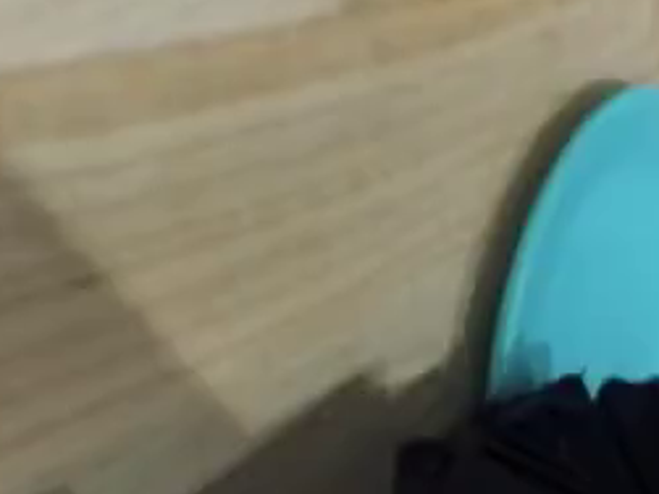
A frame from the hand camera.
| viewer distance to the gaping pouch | no gaping pouch in this image |
| foreground pick, pixel x=269, y=269 vs pixel x=631, y=72 | pixel x=269, y=269 |
| turquoise plate visible | yep |
